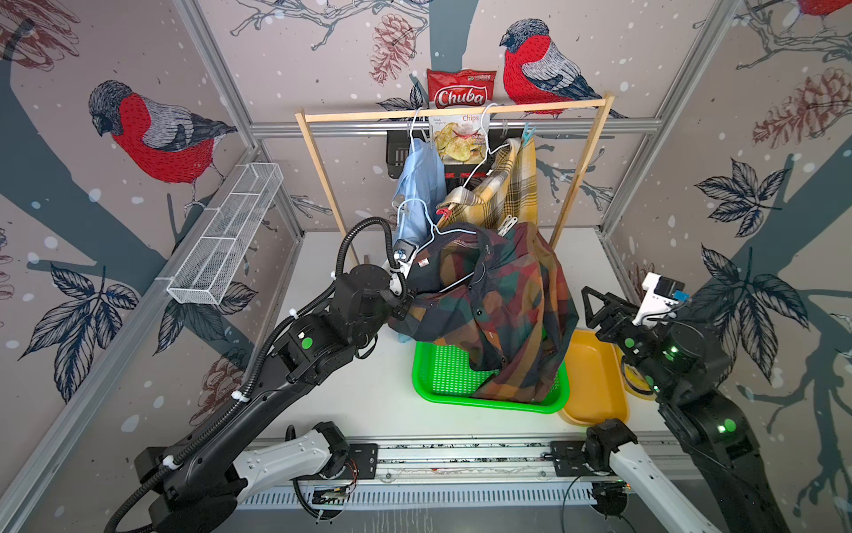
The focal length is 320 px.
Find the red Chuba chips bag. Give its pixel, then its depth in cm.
(459, 139), 87.6 cm
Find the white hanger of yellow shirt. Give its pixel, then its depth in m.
(503, 146), 0.732 m
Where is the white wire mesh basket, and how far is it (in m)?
(207, 274), 0.712 m
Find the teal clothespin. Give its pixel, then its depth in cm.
(527, 134), 79.0 cm
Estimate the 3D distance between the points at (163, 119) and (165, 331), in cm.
44.7
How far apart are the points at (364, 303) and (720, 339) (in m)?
0.88
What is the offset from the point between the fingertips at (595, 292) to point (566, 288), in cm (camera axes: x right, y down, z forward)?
0.0, 0.8, 13.8
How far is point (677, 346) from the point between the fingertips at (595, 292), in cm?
20.9
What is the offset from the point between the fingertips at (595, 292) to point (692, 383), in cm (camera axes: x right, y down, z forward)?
3.3, 10.2, -19.9
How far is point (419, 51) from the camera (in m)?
0.83
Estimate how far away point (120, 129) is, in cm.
58.7
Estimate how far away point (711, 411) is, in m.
0.43
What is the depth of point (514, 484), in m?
0.73
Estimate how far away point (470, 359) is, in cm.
87.2
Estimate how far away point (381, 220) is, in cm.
44.3
